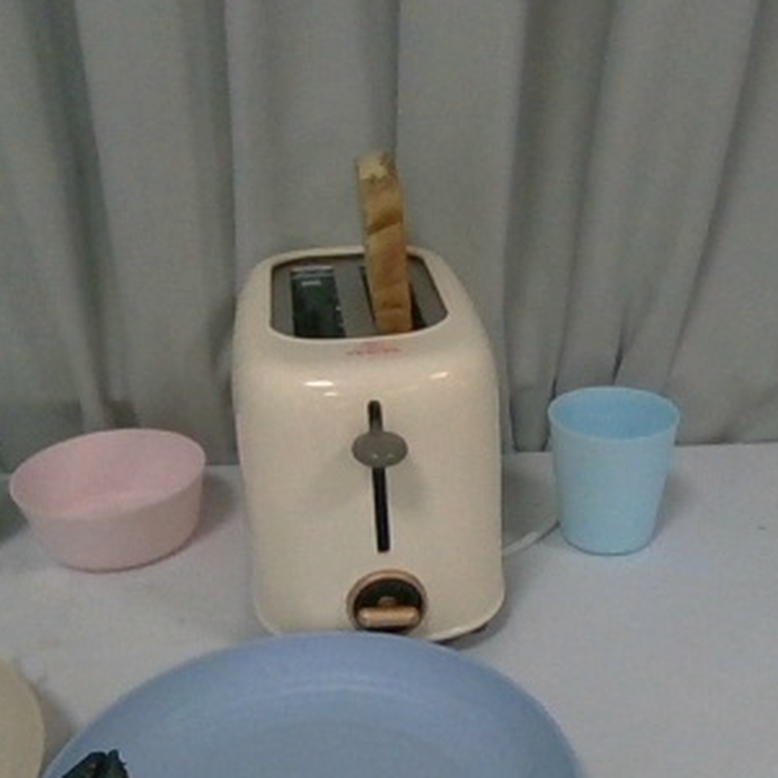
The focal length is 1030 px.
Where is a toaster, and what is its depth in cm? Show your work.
Location: (363, 425)
Endpoints: (240, 447), (498, 442)
Span in the image = √((498 - 240)² + (447 - 442)²) = 258 px
True span ≈ 12.3 cm
Distance from the camera = focal length × true span / span in the image = 1030 × 12.3 / 258 = 49.1 cm
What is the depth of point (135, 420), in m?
0.717
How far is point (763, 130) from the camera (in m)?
0.615
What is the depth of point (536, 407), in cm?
71.6
